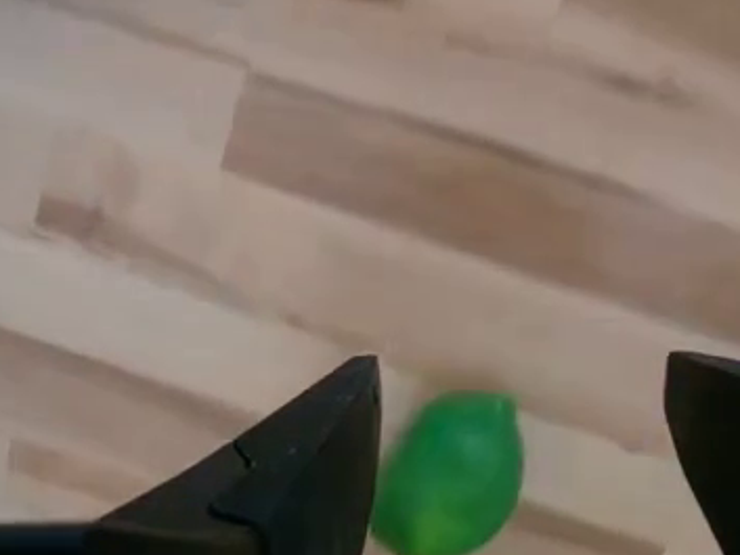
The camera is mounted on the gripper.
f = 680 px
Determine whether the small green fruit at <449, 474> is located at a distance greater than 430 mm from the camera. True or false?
false
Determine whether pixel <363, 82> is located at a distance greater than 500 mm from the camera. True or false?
false
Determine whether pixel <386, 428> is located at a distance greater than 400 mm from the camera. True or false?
false
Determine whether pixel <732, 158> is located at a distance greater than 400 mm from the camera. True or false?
false
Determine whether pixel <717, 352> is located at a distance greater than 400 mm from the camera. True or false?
false
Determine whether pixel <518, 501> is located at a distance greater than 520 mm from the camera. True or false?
false
